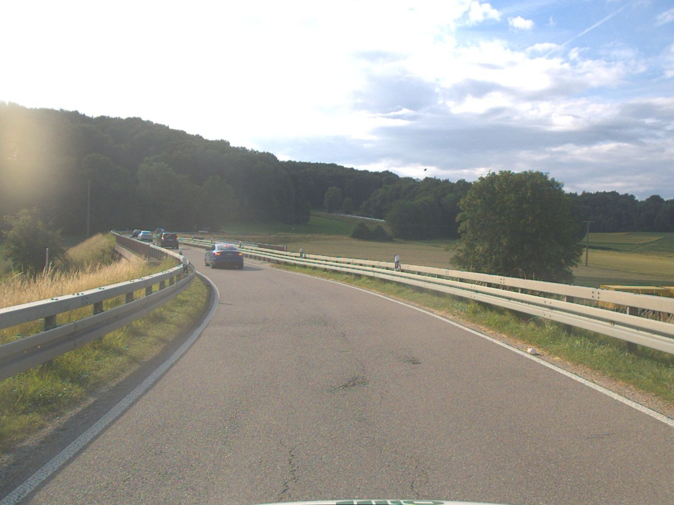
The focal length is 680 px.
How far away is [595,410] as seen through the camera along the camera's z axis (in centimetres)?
630

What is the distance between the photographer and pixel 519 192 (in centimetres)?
5228

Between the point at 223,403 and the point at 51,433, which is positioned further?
the point at 223,403

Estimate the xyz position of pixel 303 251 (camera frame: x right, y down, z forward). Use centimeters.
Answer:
(-189, -6, 3806)

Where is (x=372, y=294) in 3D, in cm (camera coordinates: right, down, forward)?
(115, 130, 2196)

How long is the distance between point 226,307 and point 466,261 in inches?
1532

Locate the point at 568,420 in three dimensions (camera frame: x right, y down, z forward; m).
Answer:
(2.05, 1.42, 6.00)

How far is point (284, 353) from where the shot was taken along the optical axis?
10.2 meters

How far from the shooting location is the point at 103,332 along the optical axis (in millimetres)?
8913

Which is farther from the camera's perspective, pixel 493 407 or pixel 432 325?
pixel 432 325

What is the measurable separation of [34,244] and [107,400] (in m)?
77.1

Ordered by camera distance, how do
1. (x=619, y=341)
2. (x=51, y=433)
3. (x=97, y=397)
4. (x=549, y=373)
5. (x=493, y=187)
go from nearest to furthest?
(x=51, y=433), (x=97, y=397), (x=549, y=373), (x=619, y=341), (x=493, y=187)

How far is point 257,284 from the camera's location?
27.5 metres

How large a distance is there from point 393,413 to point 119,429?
8.07 feet

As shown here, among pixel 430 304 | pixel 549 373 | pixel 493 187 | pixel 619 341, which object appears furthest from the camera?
pixel 493 187

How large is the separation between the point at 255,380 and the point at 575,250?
4885 cm

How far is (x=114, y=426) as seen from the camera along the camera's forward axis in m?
6.20

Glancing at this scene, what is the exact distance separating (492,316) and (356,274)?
49.3 ft

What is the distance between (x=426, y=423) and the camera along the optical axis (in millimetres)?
5925

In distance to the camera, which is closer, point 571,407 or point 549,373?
point 571,407

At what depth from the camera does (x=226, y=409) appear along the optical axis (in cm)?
668

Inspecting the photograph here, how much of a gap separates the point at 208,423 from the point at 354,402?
1502mm

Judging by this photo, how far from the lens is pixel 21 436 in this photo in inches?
227
